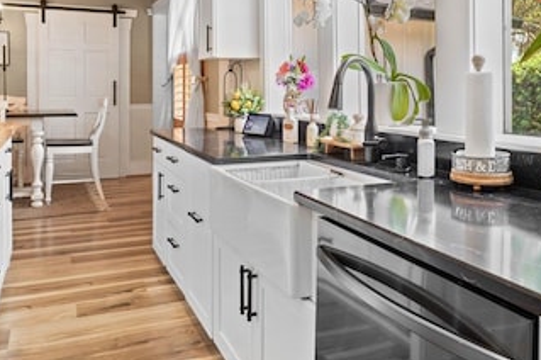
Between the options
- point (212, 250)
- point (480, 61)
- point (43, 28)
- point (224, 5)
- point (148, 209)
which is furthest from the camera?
point (43, 28)

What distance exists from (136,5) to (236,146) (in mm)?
4973

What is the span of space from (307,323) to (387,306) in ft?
1.34

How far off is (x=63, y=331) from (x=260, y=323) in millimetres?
1285

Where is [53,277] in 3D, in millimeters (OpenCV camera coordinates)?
(-1343, 584, 3270)

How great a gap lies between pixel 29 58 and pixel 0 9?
2.78 ft

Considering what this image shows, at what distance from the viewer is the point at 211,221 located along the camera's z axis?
87.5 inches

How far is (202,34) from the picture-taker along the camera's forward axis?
3.63 meters

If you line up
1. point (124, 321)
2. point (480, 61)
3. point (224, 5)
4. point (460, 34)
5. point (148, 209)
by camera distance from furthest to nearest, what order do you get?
point (148, 209), point (224, 5), point (124, 321), point (460, 34), point (480, 61)

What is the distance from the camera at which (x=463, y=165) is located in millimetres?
1567

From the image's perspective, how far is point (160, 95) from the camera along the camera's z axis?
6.98 metres

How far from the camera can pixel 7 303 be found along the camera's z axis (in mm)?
2893

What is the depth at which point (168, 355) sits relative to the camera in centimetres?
238

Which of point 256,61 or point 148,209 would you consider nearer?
point 256,61

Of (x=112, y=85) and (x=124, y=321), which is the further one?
(x=112, y=85)

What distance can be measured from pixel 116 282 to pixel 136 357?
915mm

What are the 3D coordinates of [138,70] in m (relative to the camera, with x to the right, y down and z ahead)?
(-1.83, -1.53, 6.93)

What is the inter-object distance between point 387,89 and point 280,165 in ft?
1.87

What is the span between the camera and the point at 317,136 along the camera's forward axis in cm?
245

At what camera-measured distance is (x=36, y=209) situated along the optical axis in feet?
16.5

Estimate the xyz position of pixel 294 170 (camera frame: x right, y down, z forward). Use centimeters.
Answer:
(11, -5, 231)

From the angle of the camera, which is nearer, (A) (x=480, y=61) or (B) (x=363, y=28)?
(A) (x=480, y=61)

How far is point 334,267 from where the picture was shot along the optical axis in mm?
1268
